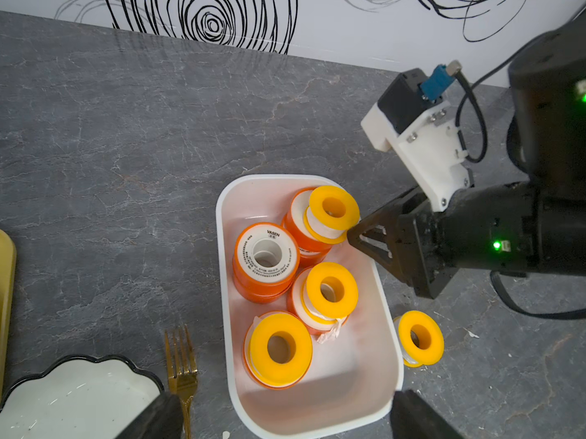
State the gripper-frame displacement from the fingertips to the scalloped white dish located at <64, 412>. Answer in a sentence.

From the current fingertip position, the scalloped white dish located at <64, 412> is reached by moving 18.8 centimetres left, 13.5 centimetres down and 8.7 centimetres forward.

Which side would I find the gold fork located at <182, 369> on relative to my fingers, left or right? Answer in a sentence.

Relative to the gripper, the gold fork located at <182, 369> is on the left.

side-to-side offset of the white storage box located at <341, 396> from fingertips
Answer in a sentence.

The left/right displacement of the white storage box located at <341, 396> relative to the tool tip is 6.0 centimetres right.

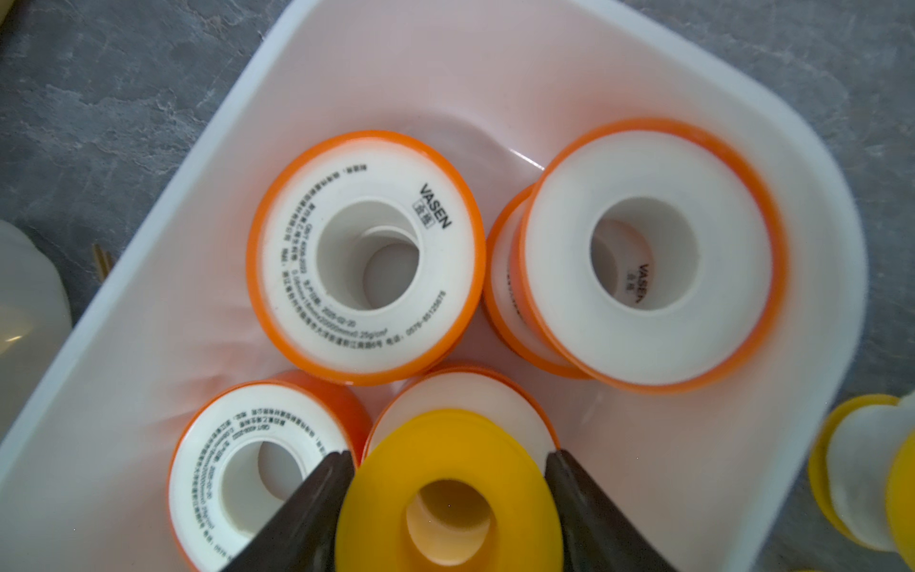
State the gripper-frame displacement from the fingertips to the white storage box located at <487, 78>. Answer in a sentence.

From the current fingertip position, the white storage box located at <487, 78> is reached by moving 1.3 centimetres right, 9.9 centimetres up and 7.4 centimetres forward.

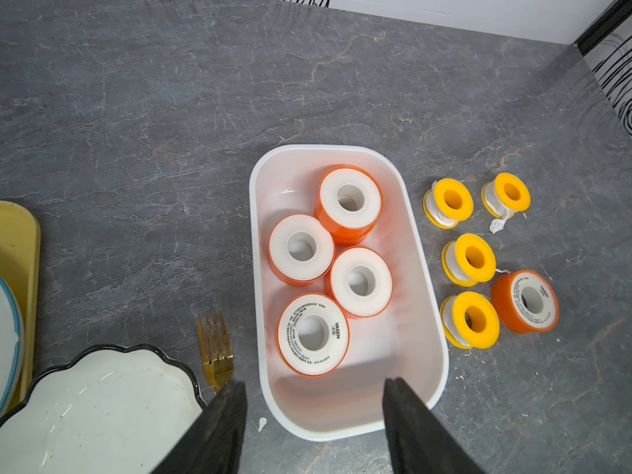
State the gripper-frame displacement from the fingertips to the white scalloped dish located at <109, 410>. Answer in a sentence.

From the current fingertip position, the white scalloped dish located at <109, 410> is reached by moving 16.7 centimetres left, 12.7 centimetres down and 7.2 centimetres forward.

